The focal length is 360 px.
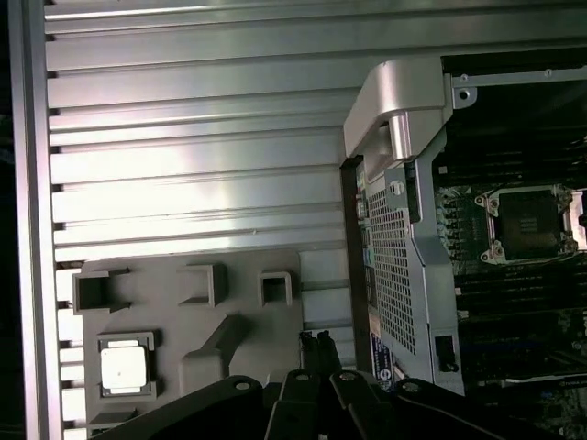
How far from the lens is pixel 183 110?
0.38 m

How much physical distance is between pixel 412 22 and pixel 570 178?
0.23 meters

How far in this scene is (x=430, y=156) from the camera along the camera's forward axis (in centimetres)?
22.0

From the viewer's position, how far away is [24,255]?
0.36 m

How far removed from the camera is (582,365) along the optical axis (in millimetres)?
290

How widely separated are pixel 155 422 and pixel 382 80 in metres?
0.20

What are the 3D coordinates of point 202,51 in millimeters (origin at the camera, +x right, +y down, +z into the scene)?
(-93, -183, 378)

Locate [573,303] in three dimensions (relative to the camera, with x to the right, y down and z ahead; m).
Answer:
(0.276, 0.075, 0.351)

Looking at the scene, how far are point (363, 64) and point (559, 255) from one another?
27.4 cm

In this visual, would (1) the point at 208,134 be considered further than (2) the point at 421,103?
Yes

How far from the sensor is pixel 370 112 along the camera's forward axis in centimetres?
23.1

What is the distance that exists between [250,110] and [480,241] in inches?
10.42

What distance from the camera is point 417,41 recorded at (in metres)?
0.38

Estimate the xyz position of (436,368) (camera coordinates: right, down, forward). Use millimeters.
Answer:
(80, 78, 200)

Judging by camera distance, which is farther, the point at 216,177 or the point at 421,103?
the point at 216,177

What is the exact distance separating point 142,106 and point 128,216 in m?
0.12

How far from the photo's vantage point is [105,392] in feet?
1.12

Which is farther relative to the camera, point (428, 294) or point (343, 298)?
point (343, 298)

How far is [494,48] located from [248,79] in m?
0.26

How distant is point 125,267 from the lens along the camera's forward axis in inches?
14.25

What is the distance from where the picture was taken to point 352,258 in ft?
1.15
